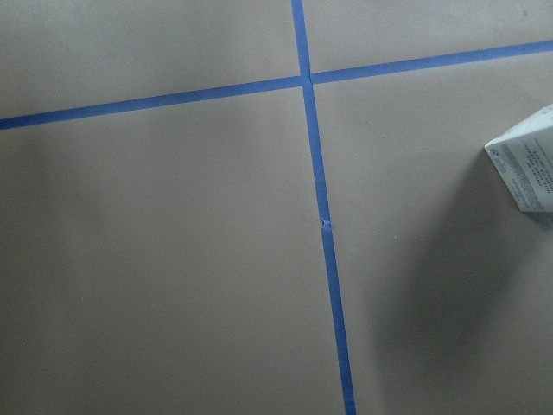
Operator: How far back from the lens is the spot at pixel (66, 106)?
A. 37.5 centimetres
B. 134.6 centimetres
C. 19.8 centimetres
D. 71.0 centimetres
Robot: A
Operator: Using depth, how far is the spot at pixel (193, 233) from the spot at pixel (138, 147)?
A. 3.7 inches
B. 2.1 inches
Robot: A
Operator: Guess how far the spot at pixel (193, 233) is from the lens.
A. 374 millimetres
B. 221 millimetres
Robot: A
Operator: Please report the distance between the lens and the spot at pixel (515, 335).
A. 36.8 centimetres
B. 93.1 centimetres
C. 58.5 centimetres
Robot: A
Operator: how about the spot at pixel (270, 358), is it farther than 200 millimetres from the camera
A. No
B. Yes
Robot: B
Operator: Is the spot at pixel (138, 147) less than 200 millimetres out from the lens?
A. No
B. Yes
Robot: A
